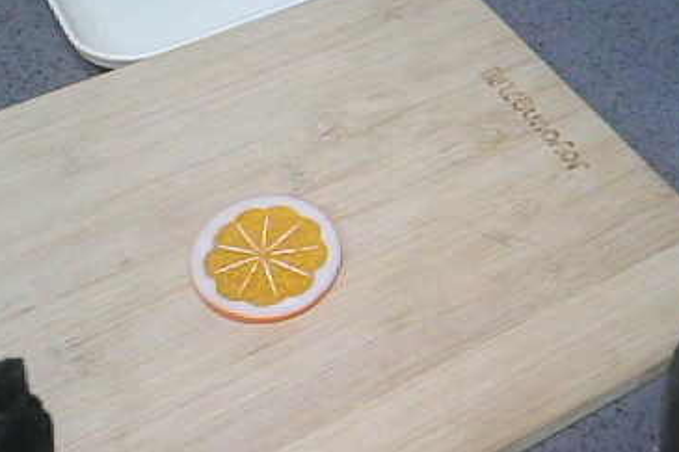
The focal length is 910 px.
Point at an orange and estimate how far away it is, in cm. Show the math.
Position in the image: (268, 252)
Opposite edges: (192, 258), (339, 258)
Size in pixels = 339 - 192 = 147 px
Real size ≈ 5.6 cm
Depth = focal length · real size / size in pixels = 910 · 5.6 / 147 = 34.7 cm
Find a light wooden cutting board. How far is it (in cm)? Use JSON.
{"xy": [529, 274], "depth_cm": 34.4}
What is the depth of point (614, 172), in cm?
37.3
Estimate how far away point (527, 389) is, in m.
0.316
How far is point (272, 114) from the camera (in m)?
0.399
